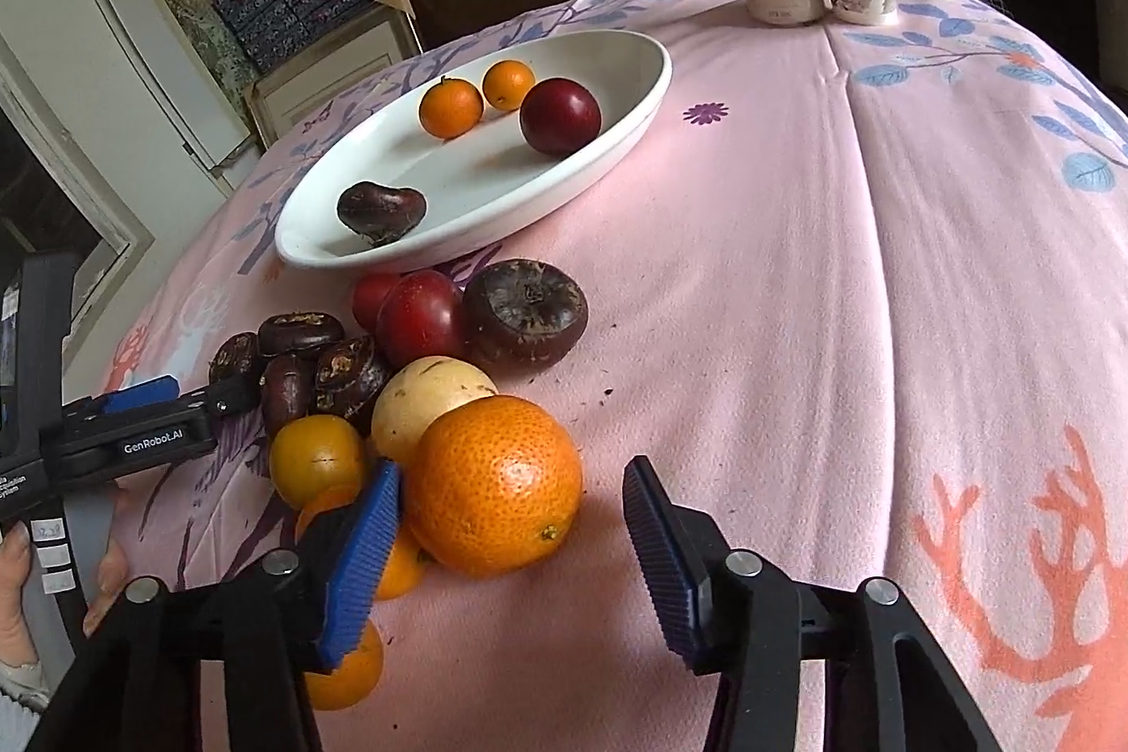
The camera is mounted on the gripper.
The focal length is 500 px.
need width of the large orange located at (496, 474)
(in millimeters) 45
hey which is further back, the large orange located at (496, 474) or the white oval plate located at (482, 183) white oval plate
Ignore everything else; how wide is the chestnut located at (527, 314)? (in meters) 0.041
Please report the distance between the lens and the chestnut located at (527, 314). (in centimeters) 16.1
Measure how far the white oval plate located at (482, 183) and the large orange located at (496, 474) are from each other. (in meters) 0.193
